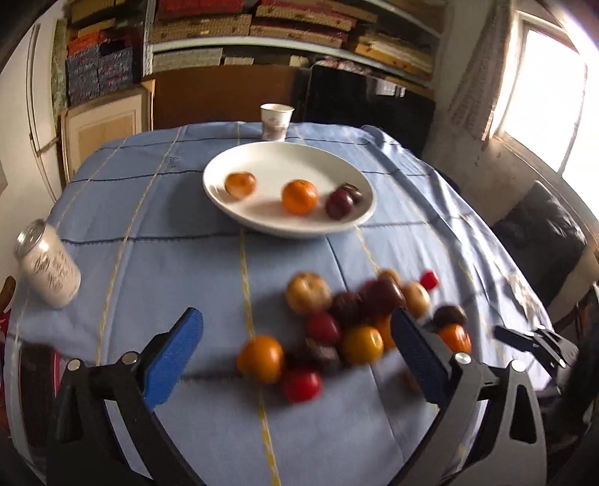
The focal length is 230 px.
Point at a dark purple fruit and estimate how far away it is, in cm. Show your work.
Location: (337, 206)
Opposite edges: (328, 215), (349, 194)
Size in pixels = √((349 − 328)² + (215 − 194)²) = 30 px
Real size ≈ 4.0 cm
Distance = focal length × real size / size in pixels = 230 × 4.0 / 30 = 30.7 cm
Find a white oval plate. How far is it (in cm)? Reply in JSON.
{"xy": [275, 162], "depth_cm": 39.9}
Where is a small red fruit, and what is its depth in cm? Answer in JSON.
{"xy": [300, 385], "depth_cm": 14.6}
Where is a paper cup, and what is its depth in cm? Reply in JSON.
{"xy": [275, 115], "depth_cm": 43.9}
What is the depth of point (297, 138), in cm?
52.7
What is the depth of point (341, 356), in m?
0.176
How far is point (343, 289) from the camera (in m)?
0.244
